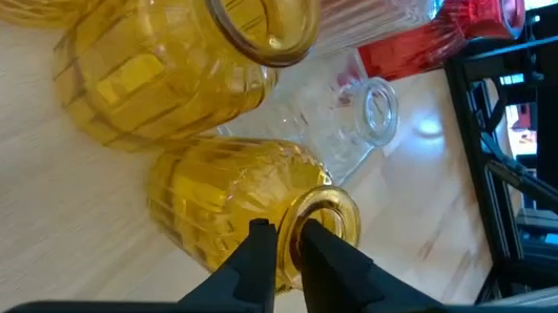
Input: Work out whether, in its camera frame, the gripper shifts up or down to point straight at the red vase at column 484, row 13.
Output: up
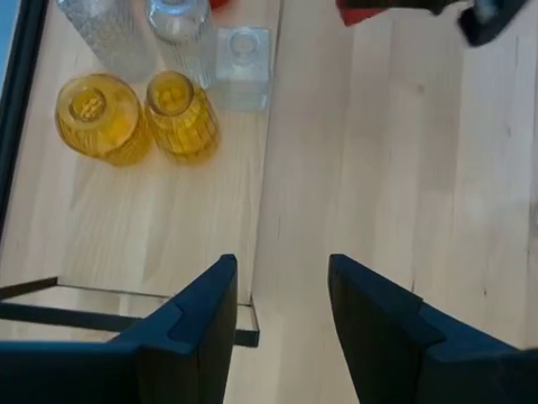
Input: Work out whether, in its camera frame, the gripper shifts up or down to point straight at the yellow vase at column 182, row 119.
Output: up
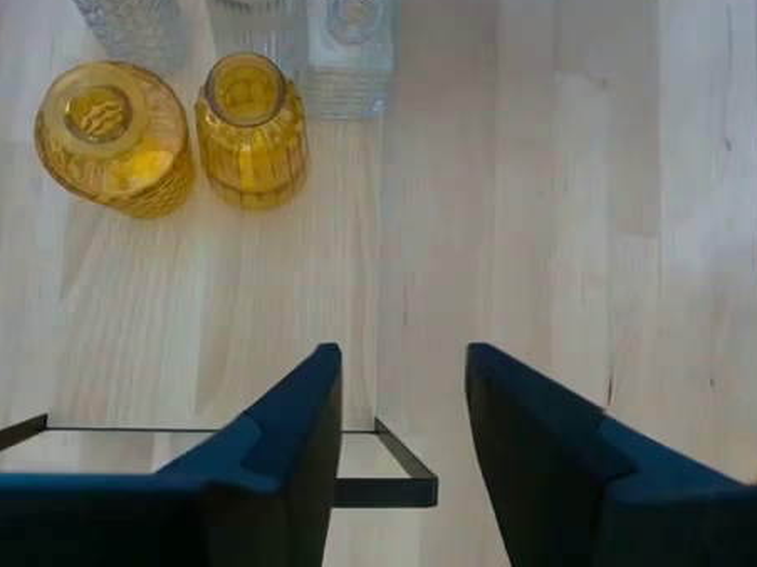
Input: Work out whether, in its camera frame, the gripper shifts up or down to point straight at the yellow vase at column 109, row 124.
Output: up
